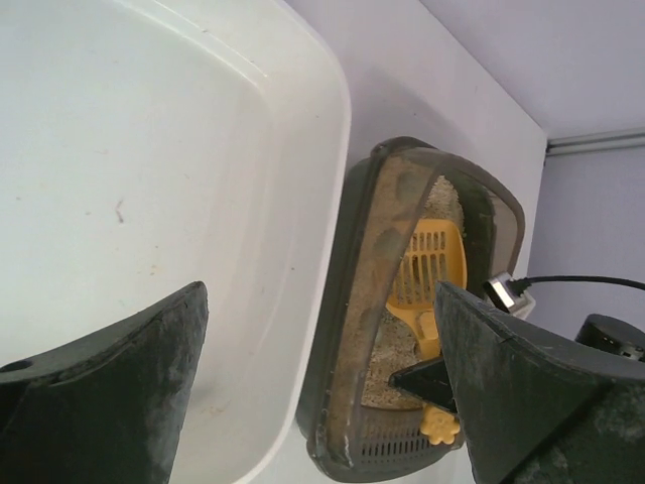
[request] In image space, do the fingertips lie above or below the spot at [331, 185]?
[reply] Below.
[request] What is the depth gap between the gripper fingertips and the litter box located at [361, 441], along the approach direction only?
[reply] About 1.1 centimeters.
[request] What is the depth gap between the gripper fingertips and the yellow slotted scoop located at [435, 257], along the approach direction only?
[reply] About 22.8 centimeters.
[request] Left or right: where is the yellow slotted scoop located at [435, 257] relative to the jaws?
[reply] Right.
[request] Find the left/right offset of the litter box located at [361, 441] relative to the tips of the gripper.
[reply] Right 3.6 centimeters.
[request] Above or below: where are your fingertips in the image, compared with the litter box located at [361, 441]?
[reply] Above.
